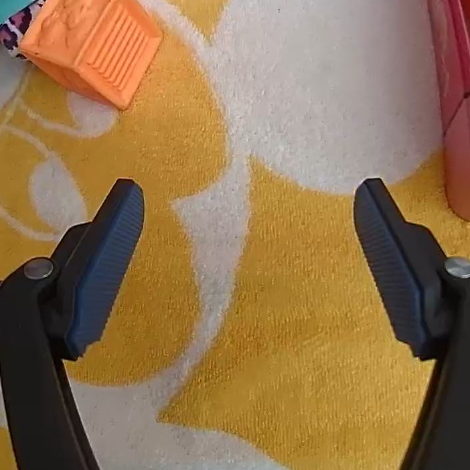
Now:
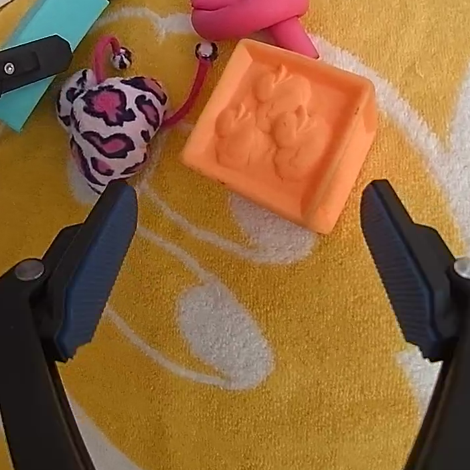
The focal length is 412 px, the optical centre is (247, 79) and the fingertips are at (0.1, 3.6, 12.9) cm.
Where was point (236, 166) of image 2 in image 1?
[46, 45]
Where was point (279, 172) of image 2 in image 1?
[67, 43]
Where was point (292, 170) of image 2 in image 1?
[73, 40]
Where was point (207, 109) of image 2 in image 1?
[38, 18]
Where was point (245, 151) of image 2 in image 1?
[52, 36]
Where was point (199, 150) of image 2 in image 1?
[30, 41]
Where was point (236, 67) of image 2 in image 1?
out of view
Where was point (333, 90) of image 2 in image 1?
out of view
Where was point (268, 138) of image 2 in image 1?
[64, 25]
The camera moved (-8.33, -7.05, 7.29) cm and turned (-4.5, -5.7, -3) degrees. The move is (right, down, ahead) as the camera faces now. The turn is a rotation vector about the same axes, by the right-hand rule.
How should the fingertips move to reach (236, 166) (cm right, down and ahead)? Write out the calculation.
Match in image 1: (46, 45)
Lens distortion: significant, but it mostly cancels in the depth
Corrected for the turn = (46, 45) rotated by (4.5, 5.7, 3) degrees = (96, 5)
Disparity in y = 5 - 166 = -161 px
Pixels from centre = 5 - 79 = -74 px
Depth = (focal length × move down - pixels from centre × move ahead) / disparity = (412 × (-7.05) - (-74) × 7.29) / (-161) = (-2904.6 - (-539.46)) / (-161) = -2365.14 / (-161) = 14.7 cm
Right of the camera = (x - centre x) × depth / focal length = (236 - 247) × 14.7 / 412 = -0.4 cm
Down from the camera = (y - centre y) × depth / focal length = (166 - 79) × 14.7 / 412 = 3.1 cm
From the fingertips = (right, down, depth) - fingertips = (-0.4, 3.1, 14.7) - (0.1, 3.6, 12.9) = (-0.5, -0.5, 1.8) cm
Between the fingers? no
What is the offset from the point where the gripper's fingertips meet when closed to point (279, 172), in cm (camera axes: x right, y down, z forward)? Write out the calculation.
Match in image 1: (67, 43)
Lens distortion: significant, but it mostly cancels in the depth
Corrected for the turn = (67, 43) rotated by (4.5, 5.7, 3) degrees = (115, 4)
Disparity in y = 4 - 172 = -168 px
Pixels from centre = 4 - 79 = -75 px
Depth = (focal length × move down - pixels from centre × move ahead) / disparity = (412 × (-7.05) - (-75) × 7.29) / (-168) = (-2904.6 - (-546.75)) / (-168) = -2357.85 / (-168) = 14.0 cm
Right of the camera = (x - centre x) × depth / focal length = (279 - 247) × 14.0 / 412 = 1.1 cm
Down from the camera = (y - centre y) × depth / focal length = (172 - 79) × 14.0 / 412 = 3.2 cm
From the fingertips = (right, down, depth) - fingertips = (1.1, 3.2, 14.0) - (0.1, 3.6, 12.9) = (1.0, -0.4, 1.1) cm
Between the fingers? maybe
